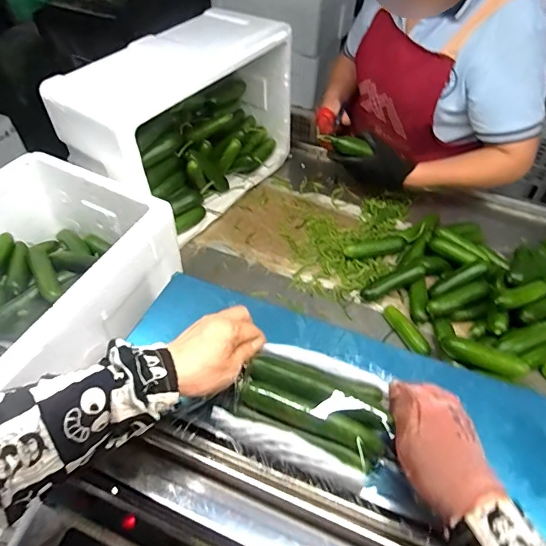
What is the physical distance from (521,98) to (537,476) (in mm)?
659

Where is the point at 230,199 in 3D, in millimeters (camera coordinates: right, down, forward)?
(-91, -160, 941)

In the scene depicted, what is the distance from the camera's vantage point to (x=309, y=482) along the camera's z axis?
41.9 cm

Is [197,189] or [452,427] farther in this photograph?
[197,189]

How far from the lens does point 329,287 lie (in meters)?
0.810

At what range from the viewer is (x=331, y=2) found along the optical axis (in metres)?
1.561

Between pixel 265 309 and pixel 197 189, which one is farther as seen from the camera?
pixel 197 189

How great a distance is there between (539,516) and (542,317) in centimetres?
39.2

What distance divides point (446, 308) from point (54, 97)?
73.0 cm

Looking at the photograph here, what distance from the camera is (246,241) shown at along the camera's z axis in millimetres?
884

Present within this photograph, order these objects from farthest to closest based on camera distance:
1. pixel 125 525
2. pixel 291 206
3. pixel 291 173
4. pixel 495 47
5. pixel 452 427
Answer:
pixel 291 173 > pixel 291 206 > pixel 495 47 > pixel 125 525 > pixel 452 427

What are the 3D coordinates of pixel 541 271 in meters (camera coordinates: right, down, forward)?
(0.468, -0.002, 0.757)

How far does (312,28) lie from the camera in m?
1.472

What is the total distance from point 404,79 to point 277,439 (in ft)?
2.447

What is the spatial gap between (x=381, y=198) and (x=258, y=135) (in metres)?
0.315

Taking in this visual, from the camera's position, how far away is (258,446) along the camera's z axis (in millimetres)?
415

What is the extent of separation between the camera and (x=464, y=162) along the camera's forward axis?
0.823 metres

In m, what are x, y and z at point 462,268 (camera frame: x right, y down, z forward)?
(0.337, -0.008, 0.771)

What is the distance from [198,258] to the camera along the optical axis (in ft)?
2.819

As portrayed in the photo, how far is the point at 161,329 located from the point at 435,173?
1.955ft

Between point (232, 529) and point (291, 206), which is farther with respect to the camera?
point (291, 206)

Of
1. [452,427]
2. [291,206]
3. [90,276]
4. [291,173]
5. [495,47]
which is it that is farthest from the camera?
[291,173]

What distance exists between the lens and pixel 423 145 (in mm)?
919
